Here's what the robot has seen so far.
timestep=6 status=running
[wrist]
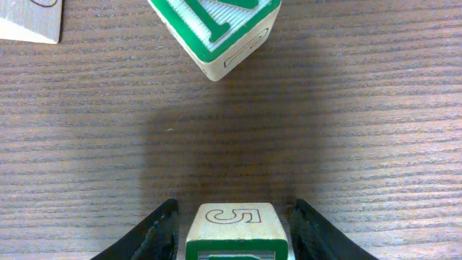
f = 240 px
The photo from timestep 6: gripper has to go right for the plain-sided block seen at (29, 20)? No.
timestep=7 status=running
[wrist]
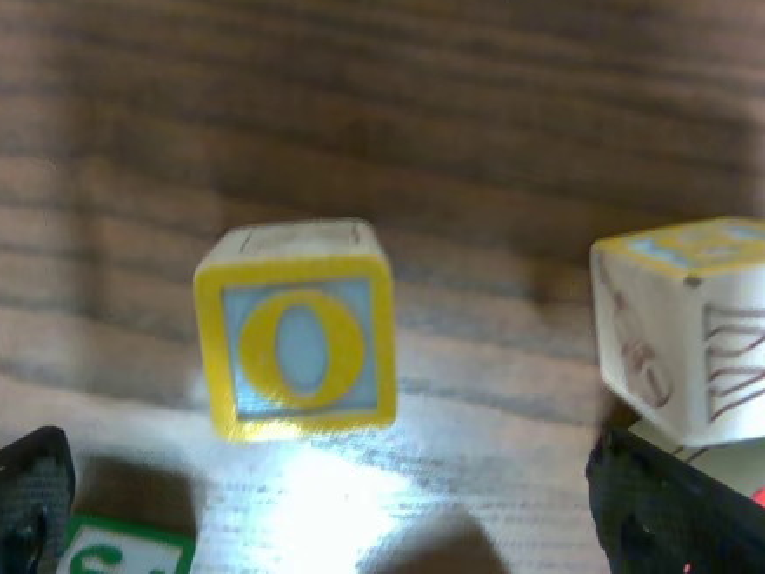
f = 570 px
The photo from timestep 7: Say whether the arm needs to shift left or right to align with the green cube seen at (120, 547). To line up with the green cube seen at (120, 547), the gripper must shift left.
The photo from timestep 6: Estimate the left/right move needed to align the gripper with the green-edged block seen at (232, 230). Measured left/right from the fingertips, the green-edged block seen at (232, 230) sits 1 mm to the right.
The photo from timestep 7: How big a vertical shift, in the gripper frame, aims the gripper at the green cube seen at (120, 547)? In the eye-in-hand camera, the up/down gap between the gripper's aim and the green cube seen at (120, 547) is 39 mm down.
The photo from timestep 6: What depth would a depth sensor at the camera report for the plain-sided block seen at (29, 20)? The picture puts the plain-sided block seen at (29, 20) at a depth of 80 mm.
